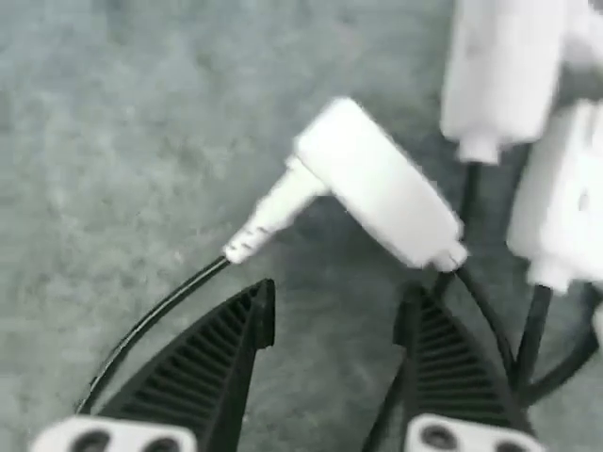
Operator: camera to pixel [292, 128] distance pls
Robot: 139 millimetres.
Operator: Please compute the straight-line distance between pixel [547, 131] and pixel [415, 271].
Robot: 60 millimetres or so.
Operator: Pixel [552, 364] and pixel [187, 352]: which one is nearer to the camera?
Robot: Pixel [187, 352], it seems.
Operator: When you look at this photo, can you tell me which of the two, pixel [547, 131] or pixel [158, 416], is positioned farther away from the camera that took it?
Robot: Pixel [547, 131] is the farther one.
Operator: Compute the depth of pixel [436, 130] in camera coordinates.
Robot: Roughly 143 millimetres from the viewpoint.
